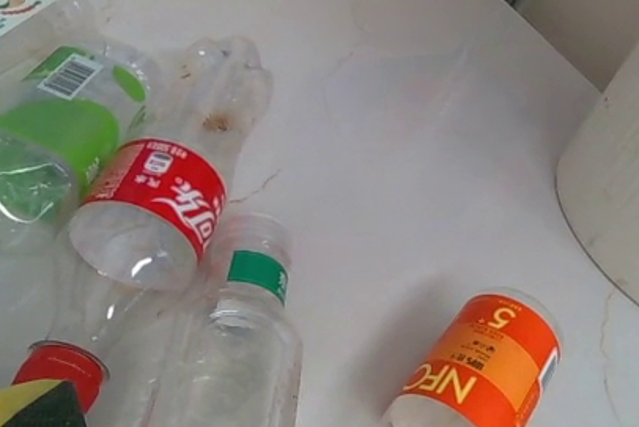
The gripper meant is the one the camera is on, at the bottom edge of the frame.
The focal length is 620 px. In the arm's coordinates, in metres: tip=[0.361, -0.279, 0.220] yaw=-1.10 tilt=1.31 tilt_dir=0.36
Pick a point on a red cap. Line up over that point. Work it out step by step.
Red cap: at (54, 361)
Going straight down, the gripper lands: below the image
Offset right in the image: about -0.073 m
Offset up in the image: about 0.081 m
Image right, in the arm's axes = (cos(yaw), sin(yaw)) = (cos(-1.10), sin(-1.10)) = (0.454, -0.891)
Image up, in the arm's axes = (-sin(yaw), cos(yaw)) = (0.891, 0.454)
Move = offset right * image right + offset up * image up = -0.073 * (0.454, -0.891) + 0.081 * (0.891, 0.454) = (0.039, 0.102) m
New position = tip + move = (0.361, -0.279) + (0.039, 0.102) = (0.400, -0.177) m
Distance to move = sqrt(0.039^2 + 0.102^2) = 0.109 m
Already lined up (within 0.02 m)? 0.109 >= 0.02, so no
